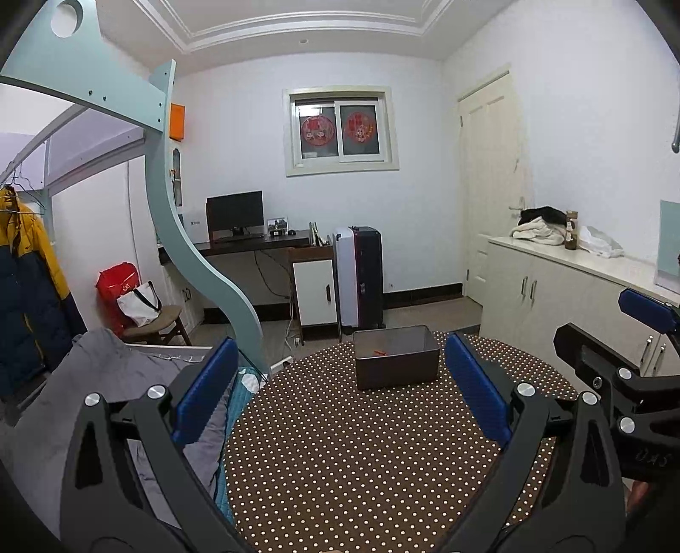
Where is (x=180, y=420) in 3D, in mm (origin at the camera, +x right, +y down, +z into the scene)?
(-52, 52, 62)

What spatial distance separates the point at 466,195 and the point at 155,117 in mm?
2524

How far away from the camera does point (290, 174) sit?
2.182 meters

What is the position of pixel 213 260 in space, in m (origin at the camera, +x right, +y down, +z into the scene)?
(-1.193, -0.029, 2.246)

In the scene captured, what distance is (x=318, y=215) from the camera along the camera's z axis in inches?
89.79

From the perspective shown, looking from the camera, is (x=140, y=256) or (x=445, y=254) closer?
(x=140, y=256)

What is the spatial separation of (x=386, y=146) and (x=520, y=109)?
129.8cm

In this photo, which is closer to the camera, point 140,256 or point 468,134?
point 140,256

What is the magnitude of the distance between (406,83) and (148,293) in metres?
2.818

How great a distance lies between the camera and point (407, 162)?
227.1 cm

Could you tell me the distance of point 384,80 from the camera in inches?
81.60

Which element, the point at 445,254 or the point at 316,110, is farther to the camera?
the point at 445,254

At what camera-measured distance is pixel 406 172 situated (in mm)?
2289

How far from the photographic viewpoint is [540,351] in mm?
931

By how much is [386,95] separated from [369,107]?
21.4 cm

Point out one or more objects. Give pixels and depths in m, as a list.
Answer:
- dotted table [361, 468]: 0.248 m

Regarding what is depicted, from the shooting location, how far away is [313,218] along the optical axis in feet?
7.477

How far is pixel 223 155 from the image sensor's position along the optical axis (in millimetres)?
2060
